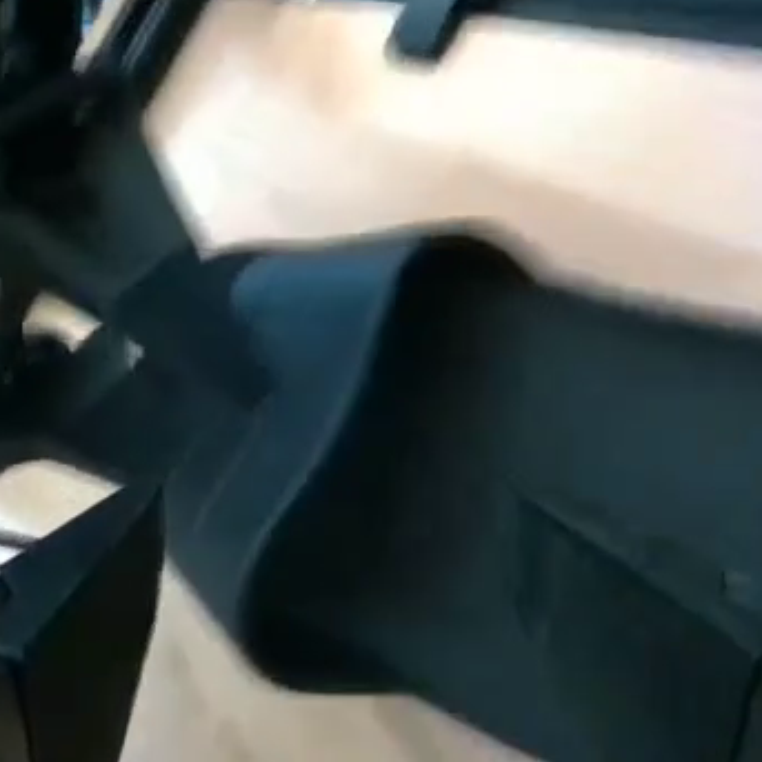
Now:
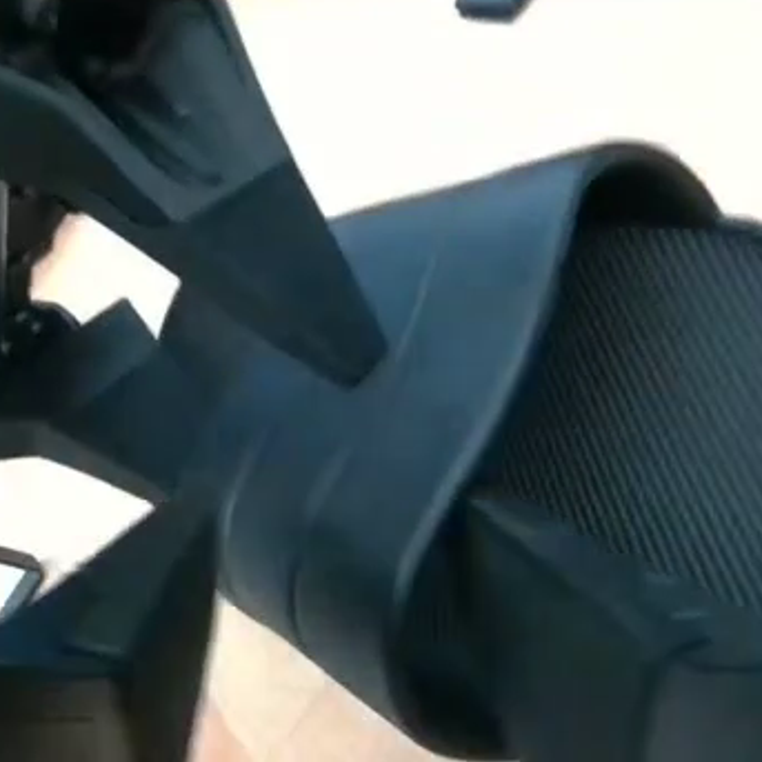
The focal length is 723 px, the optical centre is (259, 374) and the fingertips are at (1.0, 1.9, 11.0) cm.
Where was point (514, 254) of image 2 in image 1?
[349, 316]
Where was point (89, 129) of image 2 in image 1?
[38, 244]
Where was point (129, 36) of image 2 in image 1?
[69, 158]
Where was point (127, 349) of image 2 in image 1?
[106, 370]
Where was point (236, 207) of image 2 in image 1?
[146, 290]
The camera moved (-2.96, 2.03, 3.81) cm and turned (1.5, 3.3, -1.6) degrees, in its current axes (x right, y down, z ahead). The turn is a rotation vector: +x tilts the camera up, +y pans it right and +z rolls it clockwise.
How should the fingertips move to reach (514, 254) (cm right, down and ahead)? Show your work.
In image 1: (349, 316)
Lens distortion: small
Corrected for the turn = (349, 316) rotated by (-1.5, -3.3, 1.6) degrees = (308, 337)
Shift in x = 308 - 514 = -206 px
Pixels from centre = 308 - 259 = 49 px
Depth = (focal length * move right - pixels from centre * move ahead) / shift = (723 * (-2.96) - 49 * 3.81) / (-206) = (-2140.08 - 186.69) / (-206) = -2326.77 / (-206) = 11.3 cm
Right of the camera = (x - centre x) * depth / focal length = (514 - 259) * 11.3 / 723 = 4.0 cm
Down from the camera = (y - centre y) * depth / focal length = (254 - 374) * 11.3 / 723 = -1.9 cm
From the fingertips = (right, down, depth) - fingertips = (4.0, -1.9, 11.3) - (1.0, 1.9, 11.0) = (3.0, -3.8, 0.3) cm
Would closing now pinch that exact spot? no
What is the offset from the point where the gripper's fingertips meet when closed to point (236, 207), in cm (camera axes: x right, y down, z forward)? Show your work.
In image 1: (146, 290)
Lens distortion: small
Corrected for the turn = (146, 290) rotated by (-1.5, -3.3, 1.6) degrees = (105, 305)
Shift in x = 105 - 236 = -131 px
Pixels from centre = 105 - 259 = -154 px
Depth = (focal length * move right - pixels from centre * move ahead) / shift = (723 * (-2.96) - (-154) * 3.81) / (-131) = (-2140.08 - (-586.74)) / (-131) = -1553.34 / (-131) = 11.9 cm
Right of the camera = (x - centre x) * depth / focal length = (236 - 259) * 11.9 / 723 = -0.4 cm
Down from the camera = (y - centre y) * depth / focal length = (207 - 374) * 11.9 / 723 = -2.7 cm
From the fingertips = (right, down, depth) - fingertips = (-0.4, -2.7, 11.9) - (1.0, 1.9, 11.0) = (-1.4, -4.6, 0.9) cm
Would closing now pinch that exact spot? no
